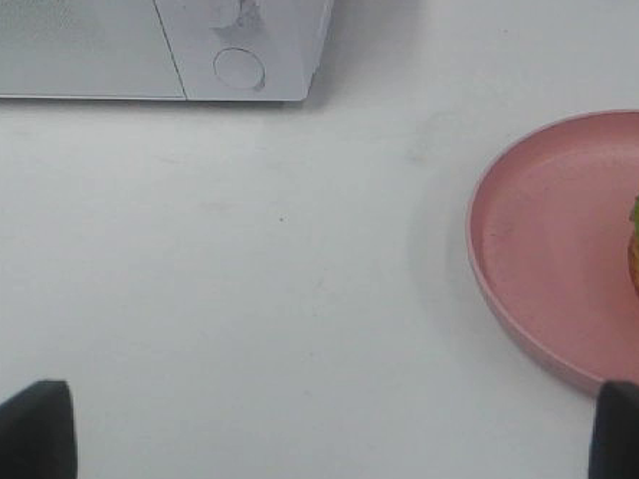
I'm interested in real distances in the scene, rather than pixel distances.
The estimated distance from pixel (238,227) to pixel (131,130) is 140 mm.
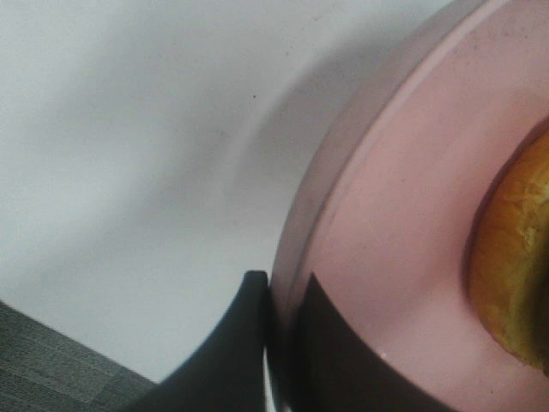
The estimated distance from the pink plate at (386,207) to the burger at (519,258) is 46 mm.
